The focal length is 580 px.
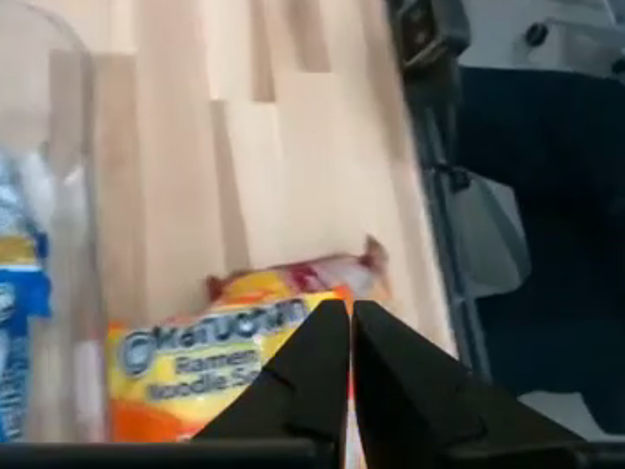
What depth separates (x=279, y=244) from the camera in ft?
1.128

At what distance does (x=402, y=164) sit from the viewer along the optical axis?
400 mm

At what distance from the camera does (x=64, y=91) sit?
31.5 cm

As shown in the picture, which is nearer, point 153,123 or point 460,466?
point 460,466

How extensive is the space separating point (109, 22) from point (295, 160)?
139 millimetres

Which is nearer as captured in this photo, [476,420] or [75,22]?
[476,420]

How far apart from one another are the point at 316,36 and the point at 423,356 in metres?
0.354

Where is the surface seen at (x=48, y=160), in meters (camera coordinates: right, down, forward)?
(-0.140, -0.039, 0.301)

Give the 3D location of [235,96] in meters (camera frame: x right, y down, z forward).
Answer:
(-0.049, -0.087, 0.360)

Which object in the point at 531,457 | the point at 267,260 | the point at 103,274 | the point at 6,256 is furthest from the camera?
the point at 267,260

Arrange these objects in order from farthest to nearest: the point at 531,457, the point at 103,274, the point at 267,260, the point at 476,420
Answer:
the point at 267,260, the point at 103,274, the point at 476,420, the point at 531,457

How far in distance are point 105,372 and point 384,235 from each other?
189 mm

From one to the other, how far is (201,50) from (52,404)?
0.728ft

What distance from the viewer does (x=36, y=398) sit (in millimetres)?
262

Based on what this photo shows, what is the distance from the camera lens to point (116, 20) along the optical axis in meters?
0.339

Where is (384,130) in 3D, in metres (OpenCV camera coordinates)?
(0.050, -0.072, 0.402)

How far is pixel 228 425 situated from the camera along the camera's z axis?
0.062 metres

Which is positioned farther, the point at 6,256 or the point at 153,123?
the point at 153,123

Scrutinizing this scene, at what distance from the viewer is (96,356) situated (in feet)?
0.918

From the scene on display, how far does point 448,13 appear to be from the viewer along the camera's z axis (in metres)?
0.380

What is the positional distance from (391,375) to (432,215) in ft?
1.070

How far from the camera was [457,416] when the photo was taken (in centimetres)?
6.4

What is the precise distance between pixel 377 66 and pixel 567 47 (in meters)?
2.039
